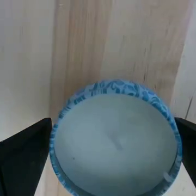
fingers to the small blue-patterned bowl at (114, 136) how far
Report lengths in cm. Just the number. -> 1.9
